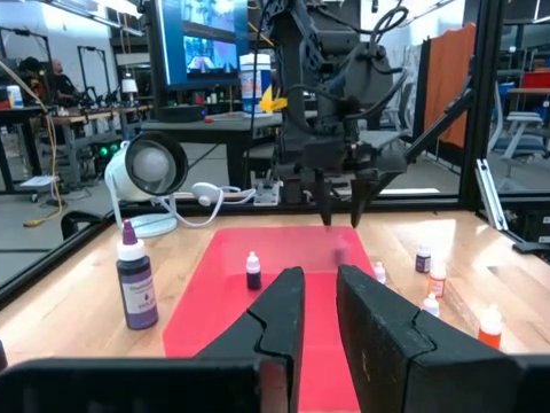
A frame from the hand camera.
- From the camera's point of view, is the surface at column 360, row 299 or the surface at column 393, row 85 farther away?
- It's the surface at column 393, row 85.
- How much farther than the surface at column 316, row 213 is the surface at column 85, row 28 from the camera?
- The surface at column 85, row 28 is 396.7 cm farther back.
- Work out which of the surface at column 89, row 254 and the surface at column 28, row 207 is closer to the camera.
- That's the surface at column 89, row 254.
